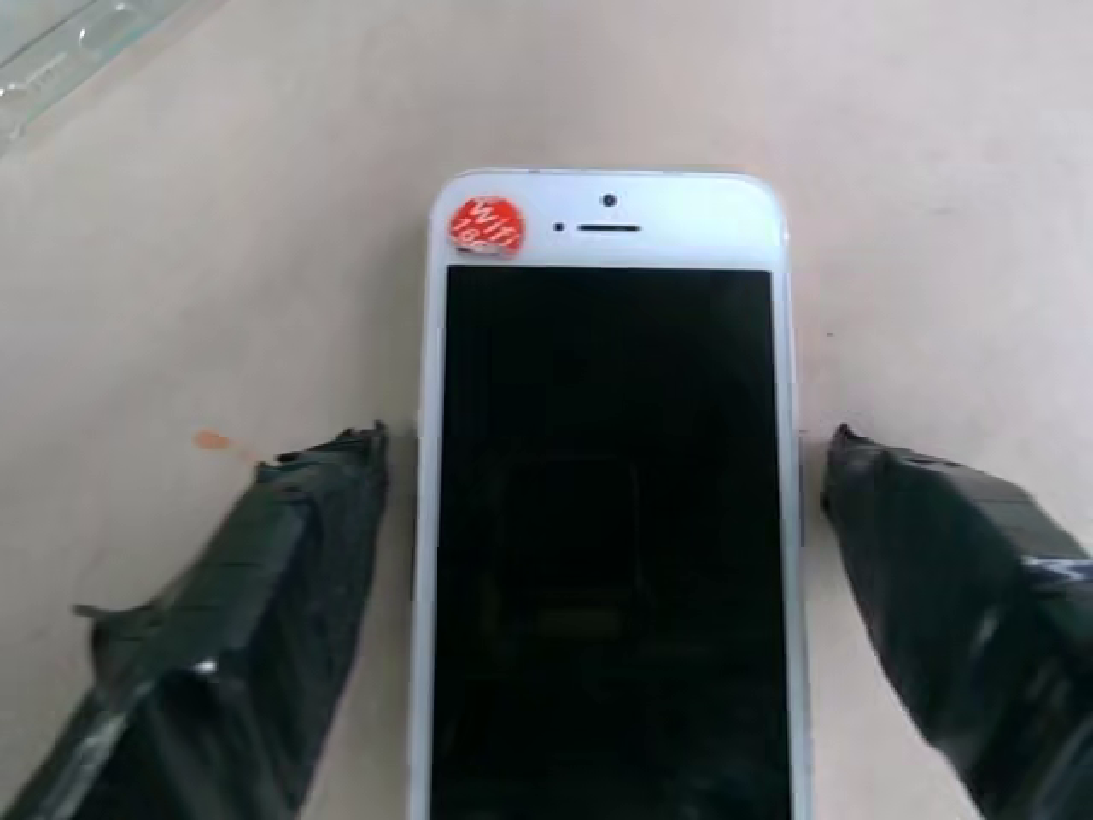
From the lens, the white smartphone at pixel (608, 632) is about 9 cm away.
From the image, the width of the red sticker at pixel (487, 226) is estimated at 1 cm.
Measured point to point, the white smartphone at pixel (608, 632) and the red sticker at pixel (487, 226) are 6 cm apart.
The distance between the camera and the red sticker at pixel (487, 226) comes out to 10 cm.
